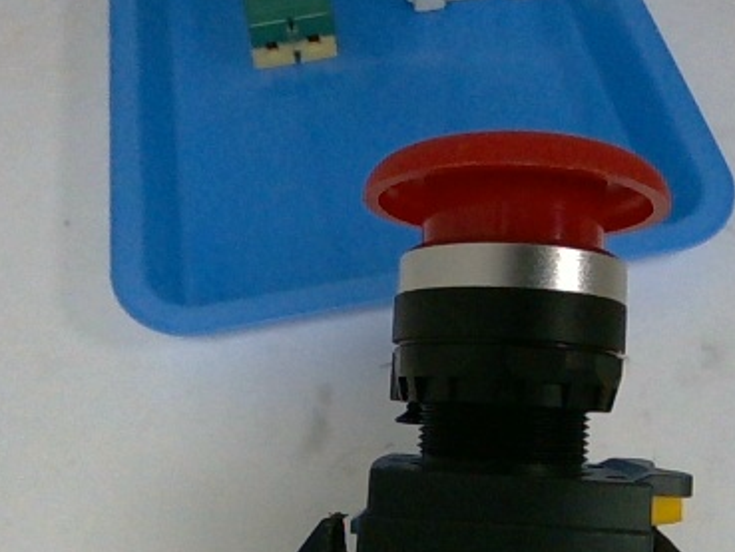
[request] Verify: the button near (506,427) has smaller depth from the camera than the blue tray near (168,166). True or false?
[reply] True.
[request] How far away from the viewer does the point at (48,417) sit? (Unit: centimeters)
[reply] It's roughly 32.5 cm from the lens.
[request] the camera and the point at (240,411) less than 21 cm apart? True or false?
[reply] False.
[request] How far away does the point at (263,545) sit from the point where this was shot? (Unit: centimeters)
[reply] Around 28.9 cm.
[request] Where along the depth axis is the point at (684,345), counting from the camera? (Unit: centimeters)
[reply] The camera is 32.5 cm from the point at (684,345).
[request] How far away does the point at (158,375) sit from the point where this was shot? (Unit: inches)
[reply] 13.1 in.
